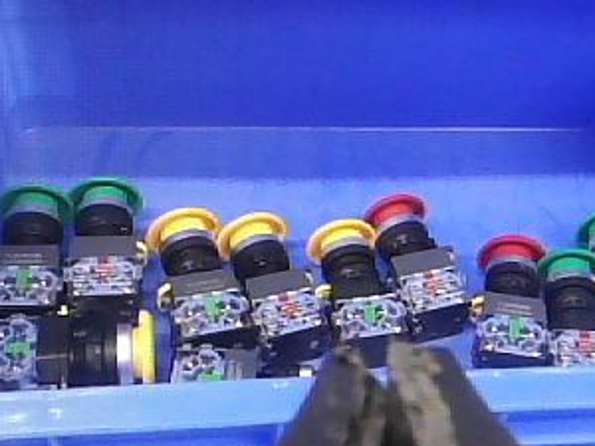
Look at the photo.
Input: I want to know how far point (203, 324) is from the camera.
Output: The depth is 0.467 metres.
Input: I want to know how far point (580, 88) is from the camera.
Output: The depth is 0.603 metres.
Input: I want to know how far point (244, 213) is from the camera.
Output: The depth is 0.556 metres.
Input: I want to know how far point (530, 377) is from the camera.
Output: The depth is 0.298 metres.
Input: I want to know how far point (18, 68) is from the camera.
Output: The depth is 0.552 metres.
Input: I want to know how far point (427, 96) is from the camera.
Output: The depth is 0.596 metres.
